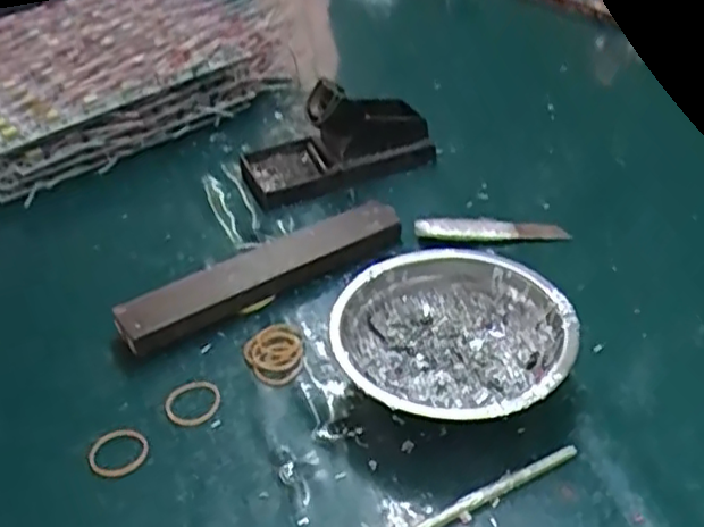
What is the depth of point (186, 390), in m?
0.405
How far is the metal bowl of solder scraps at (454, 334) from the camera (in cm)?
40.3
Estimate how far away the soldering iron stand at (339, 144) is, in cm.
56.6
